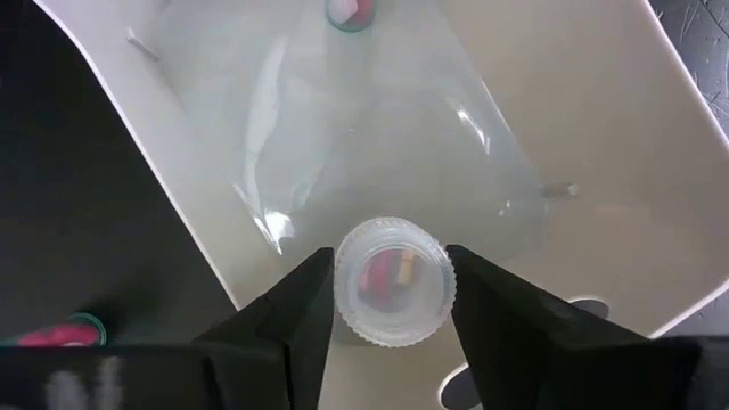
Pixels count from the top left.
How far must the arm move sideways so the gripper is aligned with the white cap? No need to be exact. 2 mm to the left
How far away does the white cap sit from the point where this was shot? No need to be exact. about 97 mm
